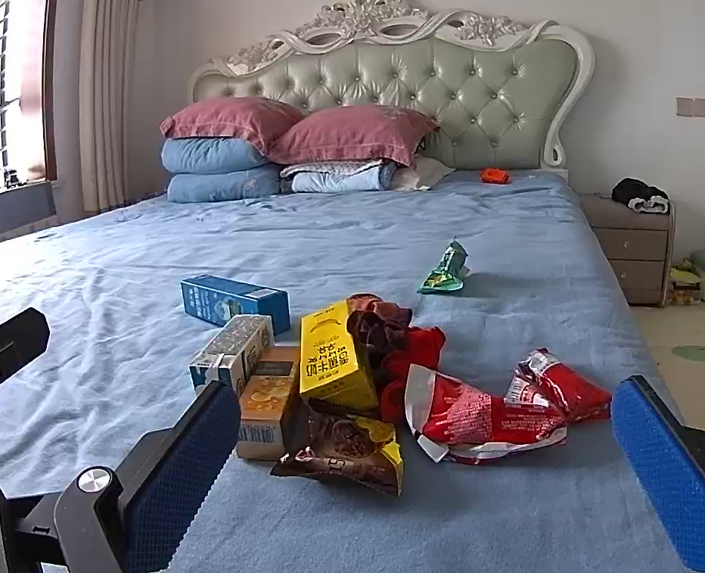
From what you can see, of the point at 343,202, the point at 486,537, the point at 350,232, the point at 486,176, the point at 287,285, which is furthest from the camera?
the point at 486,176

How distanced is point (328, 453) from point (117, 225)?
58.54 inches

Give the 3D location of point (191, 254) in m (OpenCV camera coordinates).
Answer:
(-0.348, -0.063, 0.961)

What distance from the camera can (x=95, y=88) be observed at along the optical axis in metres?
2.069

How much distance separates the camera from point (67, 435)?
34.1 cm

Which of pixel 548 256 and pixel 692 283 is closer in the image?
pixel 548 256

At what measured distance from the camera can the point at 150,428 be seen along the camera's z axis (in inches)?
13.93

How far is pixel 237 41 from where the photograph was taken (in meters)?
2.341

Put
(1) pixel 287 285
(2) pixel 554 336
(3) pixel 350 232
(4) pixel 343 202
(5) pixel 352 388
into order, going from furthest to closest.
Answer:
1. (4) pixel 343 202
2. (3) pixel 350 232
3. (1) pixel 287 285
4. (2) pixel 554 336
5. (5) pixel 352 388

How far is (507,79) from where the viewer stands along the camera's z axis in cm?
183.1

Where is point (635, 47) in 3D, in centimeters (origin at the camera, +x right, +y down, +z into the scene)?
(127.3, -110.3, 164.4)

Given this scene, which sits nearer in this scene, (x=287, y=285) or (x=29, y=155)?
(x=287, y=285)

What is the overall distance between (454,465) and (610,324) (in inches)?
12.22

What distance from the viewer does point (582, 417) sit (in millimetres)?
313

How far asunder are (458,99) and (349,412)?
191.6 centimetres

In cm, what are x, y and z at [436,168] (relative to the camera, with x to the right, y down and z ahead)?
(34.9, -50.0, 190.7)

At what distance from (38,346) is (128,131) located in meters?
2.735

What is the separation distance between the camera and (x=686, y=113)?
1647mm

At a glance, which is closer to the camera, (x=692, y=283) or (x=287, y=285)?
(x=287, y=285)

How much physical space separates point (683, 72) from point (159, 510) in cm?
239.9

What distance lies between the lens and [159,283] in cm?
77.0

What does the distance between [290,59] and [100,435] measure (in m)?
2.275

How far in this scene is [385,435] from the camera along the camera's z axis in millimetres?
316
